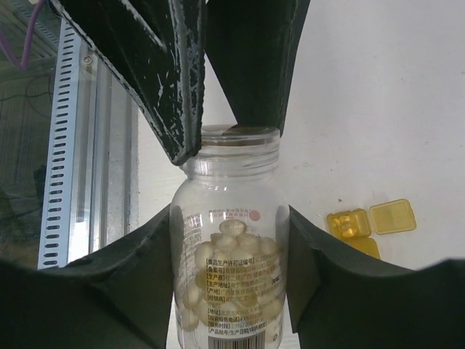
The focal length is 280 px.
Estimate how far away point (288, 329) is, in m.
0.284
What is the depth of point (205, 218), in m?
0.102
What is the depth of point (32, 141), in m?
0.473
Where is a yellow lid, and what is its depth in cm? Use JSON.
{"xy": [391, 217], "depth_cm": 26.1}
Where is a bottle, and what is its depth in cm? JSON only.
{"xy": [229, 210], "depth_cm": 10.1}
